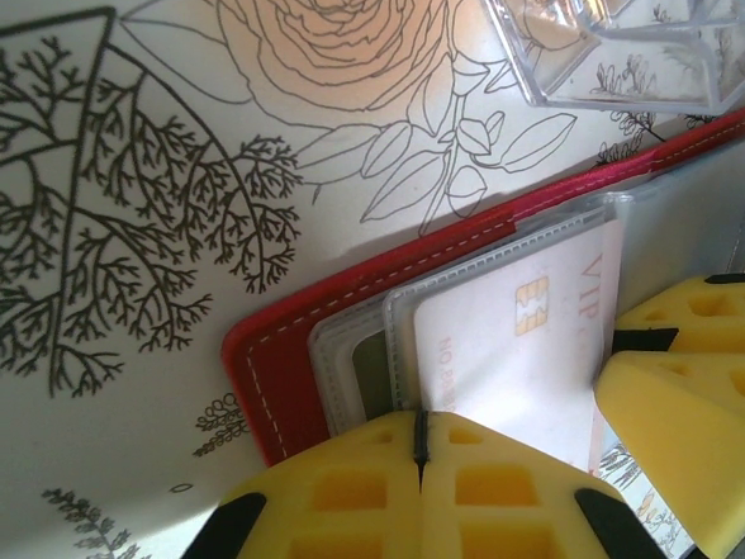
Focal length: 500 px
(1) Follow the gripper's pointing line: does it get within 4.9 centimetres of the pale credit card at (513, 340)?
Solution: yep
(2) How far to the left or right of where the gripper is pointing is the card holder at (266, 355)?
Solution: left by 2.4 centimetres
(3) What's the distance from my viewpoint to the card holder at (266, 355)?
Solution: 7.7 centimetres
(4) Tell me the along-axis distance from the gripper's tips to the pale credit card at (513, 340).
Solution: 1.3 centimetres
